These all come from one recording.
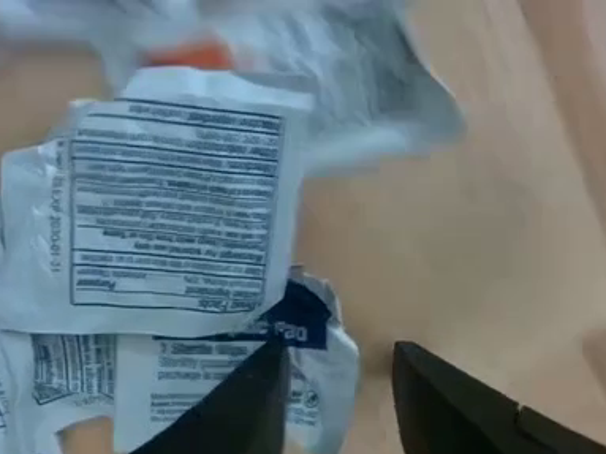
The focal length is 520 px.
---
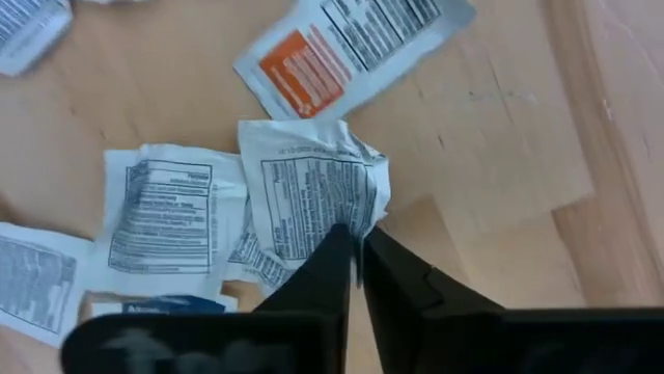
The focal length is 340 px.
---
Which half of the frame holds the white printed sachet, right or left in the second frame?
left
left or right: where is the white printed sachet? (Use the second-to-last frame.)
left
